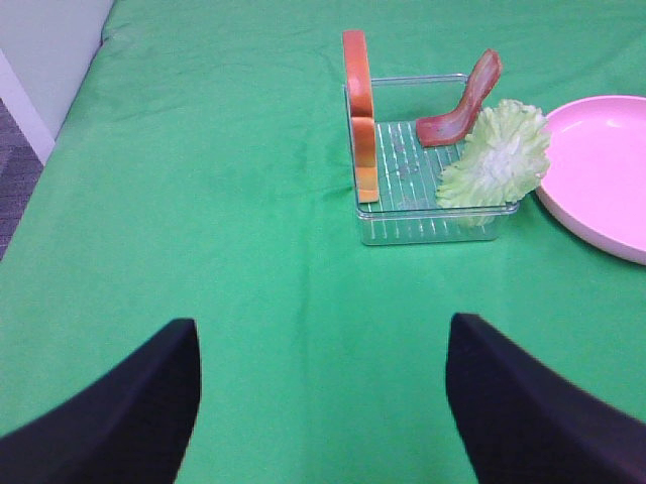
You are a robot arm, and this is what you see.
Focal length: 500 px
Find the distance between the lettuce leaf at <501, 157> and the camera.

approximately 44cm

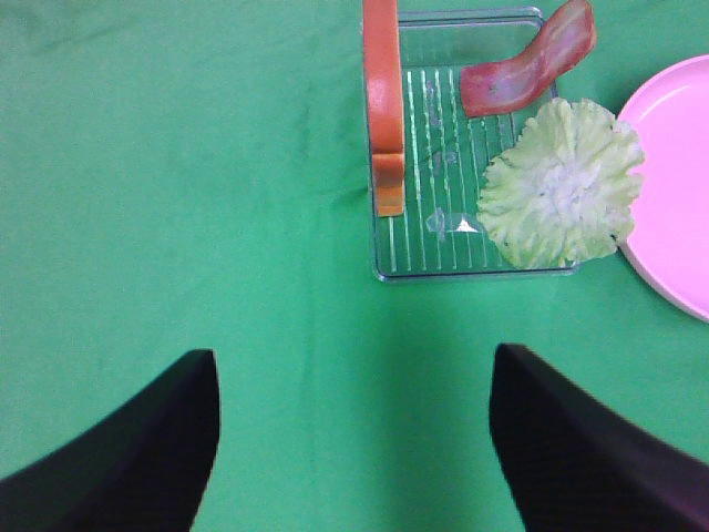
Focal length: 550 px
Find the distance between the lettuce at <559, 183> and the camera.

approximately 36cm

